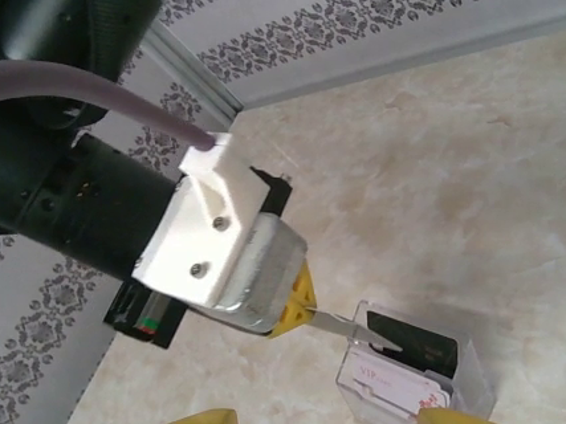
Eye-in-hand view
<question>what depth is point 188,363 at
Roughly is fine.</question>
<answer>Approx. 616 millimeters.</answer>
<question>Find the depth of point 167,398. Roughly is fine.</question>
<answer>Approx. 605 millimeters.</answer>
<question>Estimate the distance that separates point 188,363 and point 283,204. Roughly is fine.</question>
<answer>Approx. 459 millimeters.</answer>
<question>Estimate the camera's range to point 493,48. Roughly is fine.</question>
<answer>Approx. 576 millimeters.</answer>
